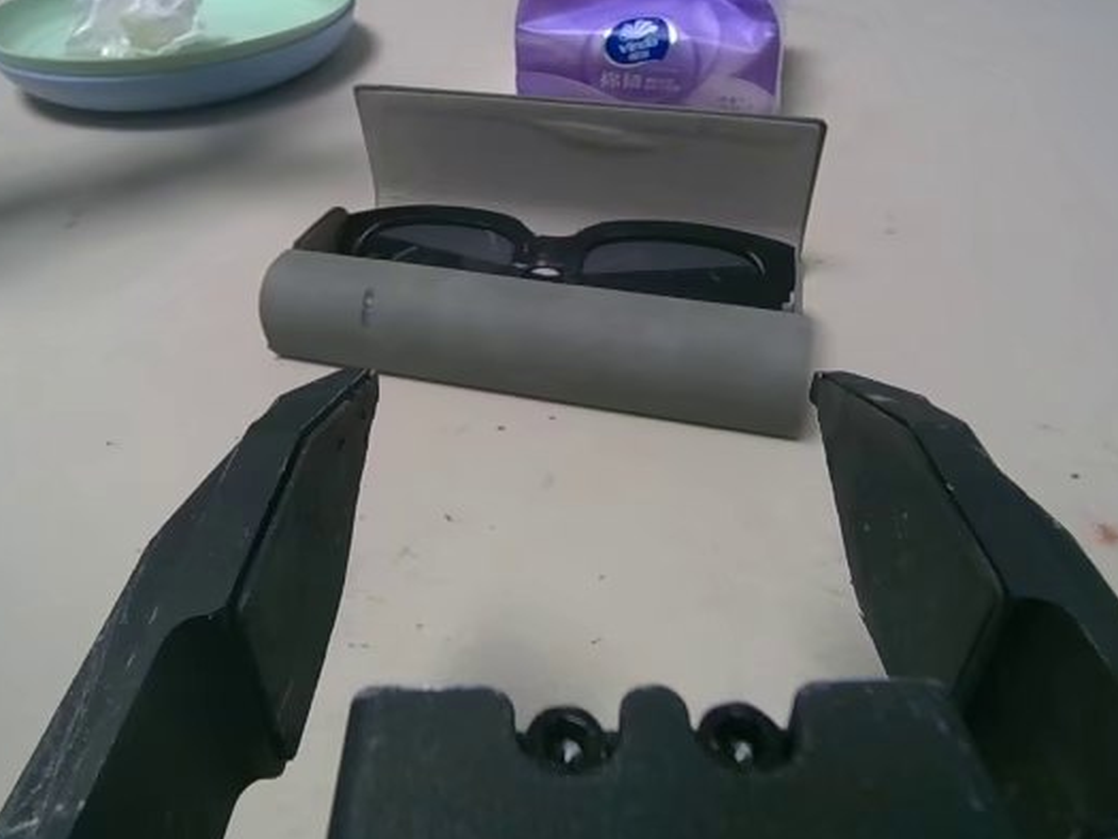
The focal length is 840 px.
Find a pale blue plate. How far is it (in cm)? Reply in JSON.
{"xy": [224, 79], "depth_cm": 37.9}
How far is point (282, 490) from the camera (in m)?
0.091
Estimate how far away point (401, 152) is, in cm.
28.8
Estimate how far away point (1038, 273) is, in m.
0.269
